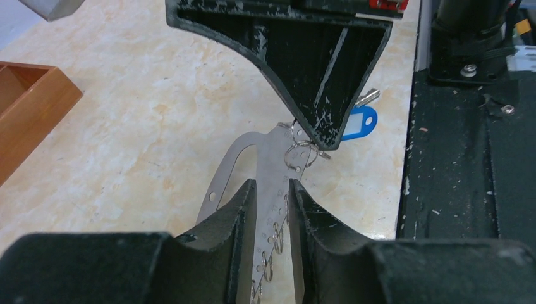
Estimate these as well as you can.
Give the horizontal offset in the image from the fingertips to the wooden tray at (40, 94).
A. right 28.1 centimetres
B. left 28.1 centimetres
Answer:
B
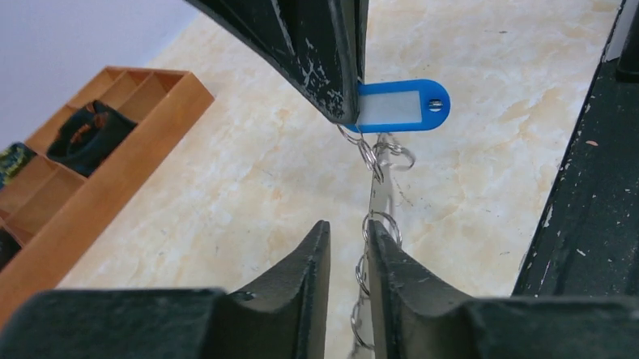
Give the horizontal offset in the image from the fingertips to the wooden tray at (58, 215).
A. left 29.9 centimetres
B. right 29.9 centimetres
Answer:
A
